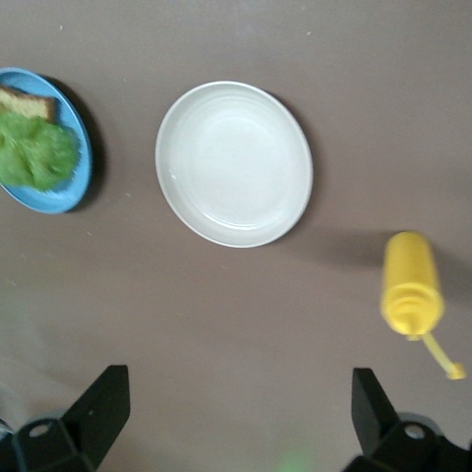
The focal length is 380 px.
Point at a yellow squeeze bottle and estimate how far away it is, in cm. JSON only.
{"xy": [412, 304], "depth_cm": 31.2}
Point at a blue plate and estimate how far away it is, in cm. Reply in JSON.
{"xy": [65, 196], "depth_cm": 55.6}
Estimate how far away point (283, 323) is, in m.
0.541
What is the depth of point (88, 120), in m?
0.516
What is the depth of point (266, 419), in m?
0.622
